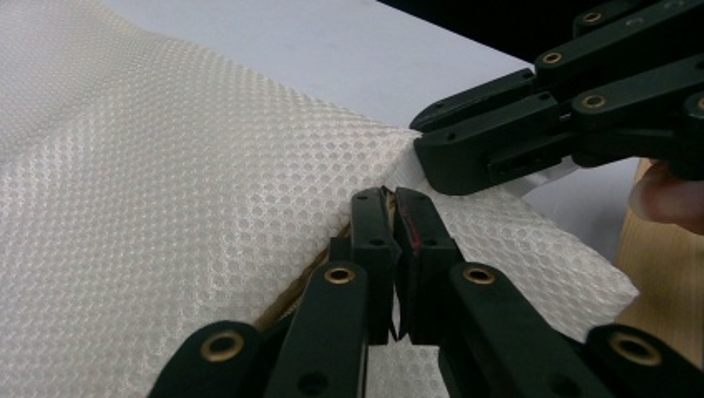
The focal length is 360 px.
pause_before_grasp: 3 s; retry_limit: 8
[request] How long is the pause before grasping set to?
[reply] 3 s
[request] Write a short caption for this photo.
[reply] Two robot grippers working on white mesh fabric
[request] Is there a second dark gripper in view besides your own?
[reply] Yes, at the right.
[request] What's the distance to the cloth at (166,206) from the camera position, in m?
[reply] 0.138 m
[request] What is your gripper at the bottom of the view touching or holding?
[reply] The white mesh fabric, near its edge
[request] Camera distance of the point at (684,304), in m?
[reply] 0.162 m
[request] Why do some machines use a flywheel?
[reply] A flywheel stores rotational energy and helps keep the machine's speed steady.
